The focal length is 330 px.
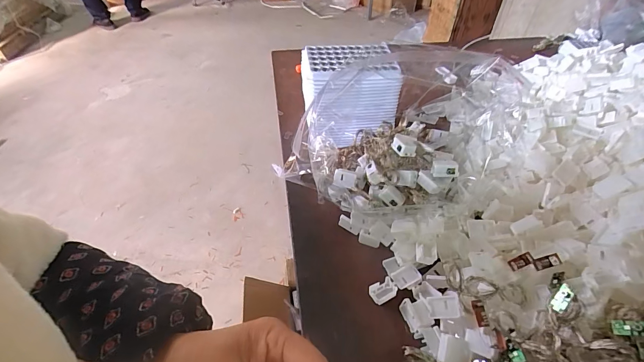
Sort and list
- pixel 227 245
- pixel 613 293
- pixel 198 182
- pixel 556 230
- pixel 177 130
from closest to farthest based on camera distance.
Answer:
pixel 613 293
pixel 556 230
pixel 227 245
pixel 198 182
pixel 177 130

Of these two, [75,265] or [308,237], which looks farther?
[308,237]

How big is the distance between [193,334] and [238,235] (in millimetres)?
1083

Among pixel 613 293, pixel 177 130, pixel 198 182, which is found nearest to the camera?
pixel 613 293

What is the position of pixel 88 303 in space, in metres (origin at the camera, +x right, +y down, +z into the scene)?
(-0.175, 0.092, 0.244)

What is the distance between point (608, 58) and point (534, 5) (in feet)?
2.736

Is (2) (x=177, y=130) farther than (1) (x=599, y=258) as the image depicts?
Yes

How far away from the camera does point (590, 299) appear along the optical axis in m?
0.266

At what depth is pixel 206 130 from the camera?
179.5 centimetres

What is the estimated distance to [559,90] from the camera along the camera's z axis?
1.578ft

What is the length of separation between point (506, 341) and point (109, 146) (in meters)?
1.903

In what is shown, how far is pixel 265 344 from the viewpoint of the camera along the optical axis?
0.675ft

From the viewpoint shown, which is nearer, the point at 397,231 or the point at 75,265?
the point at 75,265

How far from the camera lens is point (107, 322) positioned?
22.5 centimetres

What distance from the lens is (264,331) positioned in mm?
210

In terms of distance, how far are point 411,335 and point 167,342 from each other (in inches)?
8.54

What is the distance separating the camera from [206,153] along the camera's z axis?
5.421 feet

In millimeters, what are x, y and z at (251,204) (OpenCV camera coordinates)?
(-298, 100, 1389)

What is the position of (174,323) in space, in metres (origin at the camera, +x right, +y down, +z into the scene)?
(-0.101, 0.098, 0.225)

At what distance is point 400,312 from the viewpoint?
0.332 m

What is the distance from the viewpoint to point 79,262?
284 millimetres

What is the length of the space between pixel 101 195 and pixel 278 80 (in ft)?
3.879

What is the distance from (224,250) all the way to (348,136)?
898 millimetres
